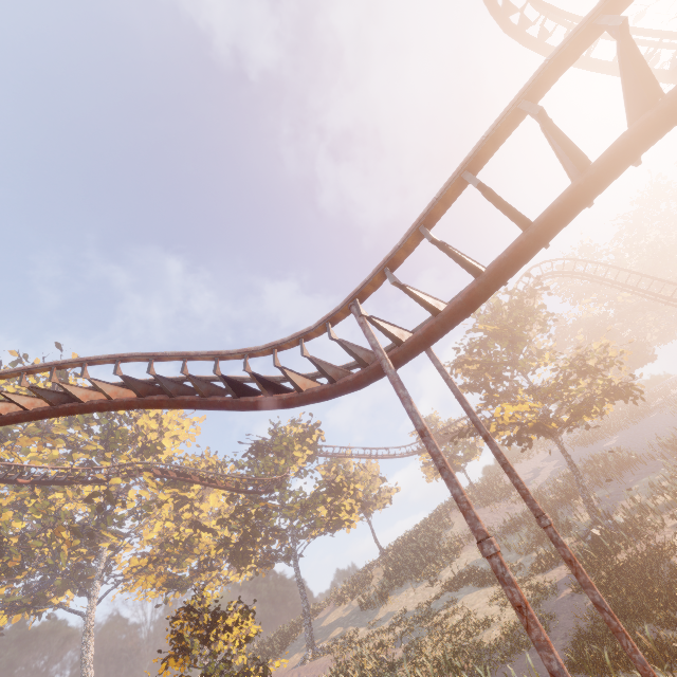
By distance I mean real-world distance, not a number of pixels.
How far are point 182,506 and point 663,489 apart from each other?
42.5m

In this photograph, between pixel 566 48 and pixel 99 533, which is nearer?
pixel 566 48

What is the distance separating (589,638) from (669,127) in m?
16.3

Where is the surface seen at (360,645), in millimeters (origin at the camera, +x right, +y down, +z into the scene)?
(1462, 20724, 22828)

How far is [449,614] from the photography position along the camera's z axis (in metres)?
21.5

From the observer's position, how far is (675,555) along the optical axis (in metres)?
14.8

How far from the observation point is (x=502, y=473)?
50938 millimetres

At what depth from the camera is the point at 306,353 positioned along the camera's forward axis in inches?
259

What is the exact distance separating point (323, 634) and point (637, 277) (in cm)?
5692

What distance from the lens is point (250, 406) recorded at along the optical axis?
26.0 ft

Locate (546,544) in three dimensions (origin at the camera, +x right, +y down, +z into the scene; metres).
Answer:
(14.57, 14.43, 23.73)

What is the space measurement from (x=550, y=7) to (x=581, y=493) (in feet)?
82.0

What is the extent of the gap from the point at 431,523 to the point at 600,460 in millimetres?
22614

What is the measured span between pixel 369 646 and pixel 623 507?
60.7ft

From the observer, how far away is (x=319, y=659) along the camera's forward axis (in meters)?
26.2

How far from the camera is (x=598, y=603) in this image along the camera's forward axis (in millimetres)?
4449

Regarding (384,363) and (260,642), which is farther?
(260,642)

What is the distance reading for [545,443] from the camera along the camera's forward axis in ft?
173

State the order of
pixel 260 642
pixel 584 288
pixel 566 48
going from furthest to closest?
pixel 584 288
pixel 260 642
pixel 566 48

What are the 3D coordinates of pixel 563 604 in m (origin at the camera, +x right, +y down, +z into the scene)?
(10.46, 12.38, 15.76)

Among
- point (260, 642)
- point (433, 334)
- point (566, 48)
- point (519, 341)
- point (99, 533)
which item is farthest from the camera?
point (260, 642)

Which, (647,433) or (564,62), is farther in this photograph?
(647,433)

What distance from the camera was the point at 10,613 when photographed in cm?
3219
